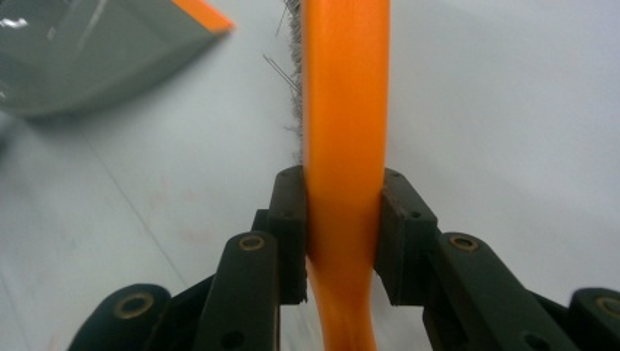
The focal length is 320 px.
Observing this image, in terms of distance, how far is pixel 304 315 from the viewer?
138 mm

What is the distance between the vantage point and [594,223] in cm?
12.3

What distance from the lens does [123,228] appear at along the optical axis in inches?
7.27

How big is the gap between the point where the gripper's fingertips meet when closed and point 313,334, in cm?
6.7

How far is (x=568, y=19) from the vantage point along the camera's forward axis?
15.2 centimetres

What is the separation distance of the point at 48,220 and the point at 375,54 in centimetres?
22.8

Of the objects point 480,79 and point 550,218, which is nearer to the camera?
point 550,218

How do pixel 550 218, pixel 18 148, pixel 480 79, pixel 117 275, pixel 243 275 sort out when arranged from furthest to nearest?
pixel 18 148, pixel 117 275, pixel 480 79, pixel 550 218, pixel 243 275

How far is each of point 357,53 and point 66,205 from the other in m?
0.21

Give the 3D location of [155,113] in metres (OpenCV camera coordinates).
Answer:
(-0.100, -0.040, 0.206)

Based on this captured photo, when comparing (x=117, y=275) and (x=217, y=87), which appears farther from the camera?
(x=217, y=87)

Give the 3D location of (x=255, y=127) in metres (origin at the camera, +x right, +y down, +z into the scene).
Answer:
(-0.031, -0.027, 0.182)

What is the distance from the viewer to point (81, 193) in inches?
7.94

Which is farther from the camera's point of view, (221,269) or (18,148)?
(18,148)

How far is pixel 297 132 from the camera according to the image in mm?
173

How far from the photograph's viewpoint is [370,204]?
89mm

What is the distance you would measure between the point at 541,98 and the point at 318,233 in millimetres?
127

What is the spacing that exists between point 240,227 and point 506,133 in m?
0.14

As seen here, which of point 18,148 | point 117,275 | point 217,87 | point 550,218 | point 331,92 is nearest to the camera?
point 331,92

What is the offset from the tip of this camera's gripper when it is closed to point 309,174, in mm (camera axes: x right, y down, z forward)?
(-9, -7, -22)

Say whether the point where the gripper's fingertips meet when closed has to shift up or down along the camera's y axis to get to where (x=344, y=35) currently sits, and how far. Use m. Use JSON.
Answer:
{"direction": "up", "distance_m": 0.041}

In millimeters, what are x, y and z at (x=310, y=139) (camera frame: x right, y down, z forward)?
(0, -10, 87)

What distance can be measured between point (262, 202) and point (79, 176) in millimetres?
133

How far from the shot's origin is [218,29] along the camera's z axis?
20.7cm

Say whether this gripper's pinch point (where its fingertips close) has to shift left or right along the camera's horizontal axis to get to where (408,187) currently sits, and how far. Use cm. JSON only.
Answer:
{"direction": "right", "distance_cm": 2.0}

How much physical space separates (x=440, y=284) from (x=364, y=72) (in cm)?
5.4

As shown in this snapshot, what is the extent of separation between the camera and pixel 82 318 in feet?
0.57
